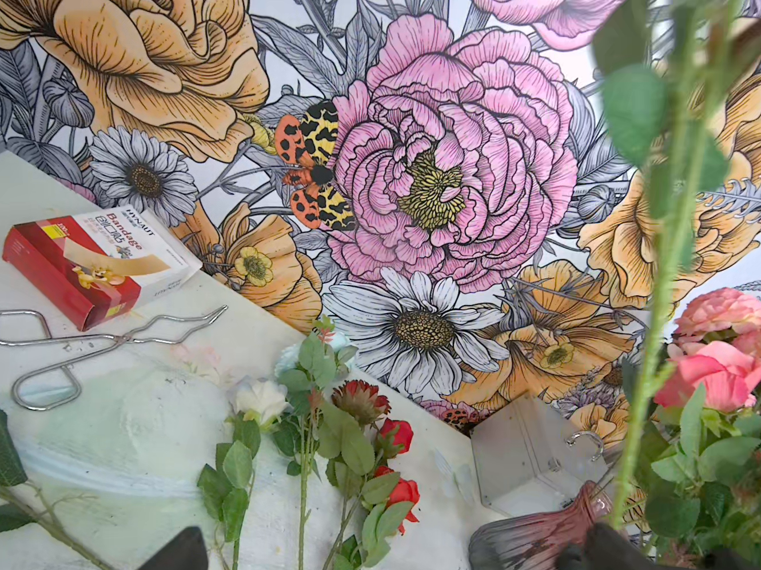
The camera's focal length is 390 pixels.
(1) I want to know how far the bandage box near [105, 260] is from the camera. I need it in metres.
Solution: around 0.413 m
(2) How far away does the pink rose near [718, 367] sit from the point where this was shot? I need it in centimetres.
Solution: around 33.2 cm
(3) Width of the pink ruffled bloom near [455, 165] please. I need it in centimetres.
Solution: around 30.4 cm
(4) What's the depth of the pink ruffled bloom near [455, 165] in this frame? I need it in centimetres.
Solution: around 49.4 cm
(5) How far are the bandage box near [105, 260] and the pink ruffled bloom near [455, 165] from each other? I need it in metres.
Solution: around 0.417 m
